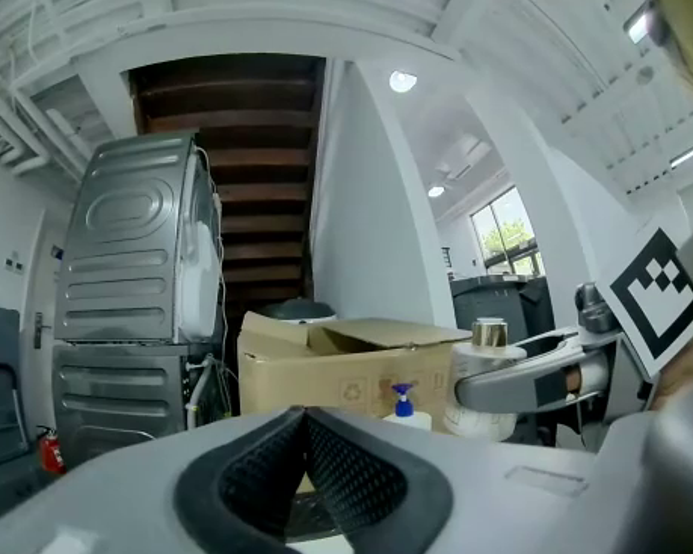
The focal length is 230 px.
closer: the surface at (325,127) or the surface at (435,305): the surface at (435,305)
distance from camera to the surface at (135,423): 39 cm
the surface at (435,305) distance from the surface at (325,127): 173 cm
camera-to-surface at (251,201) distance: 159 cm
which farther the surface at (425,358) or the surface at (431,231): the surface at (431,231)
